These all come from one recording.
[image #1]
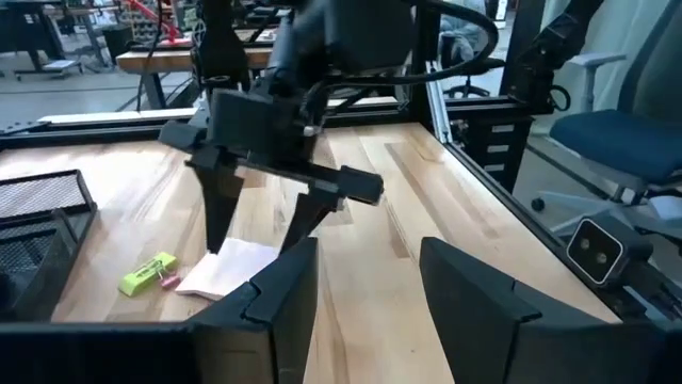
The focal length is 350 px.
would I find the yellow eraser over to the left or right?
Left
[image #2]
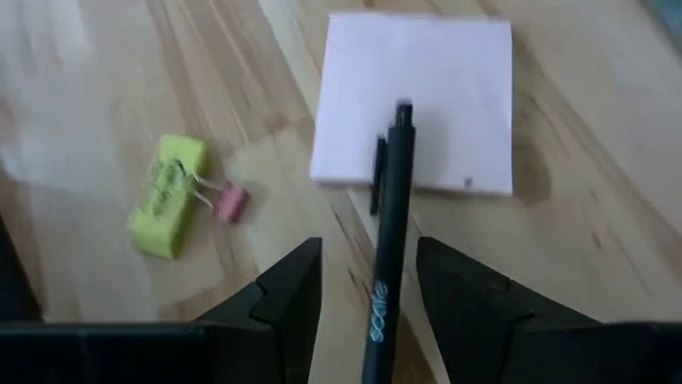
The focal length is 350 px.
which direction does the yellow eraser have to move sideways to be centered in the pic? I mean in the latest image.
Right
